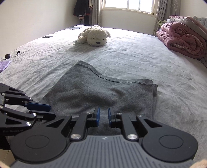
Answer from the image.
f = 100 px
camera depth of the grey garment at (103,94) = 221 millimetres
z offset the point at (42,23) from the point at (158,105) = 1165 millimetres
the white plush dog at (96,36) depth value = 531 millimetres
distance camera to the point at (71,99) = 206 millimetres
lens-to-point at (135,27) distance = 2085 millimetres
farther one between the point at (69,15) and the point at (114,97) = The point at (69,15)
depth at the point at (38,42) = 767 millimetres
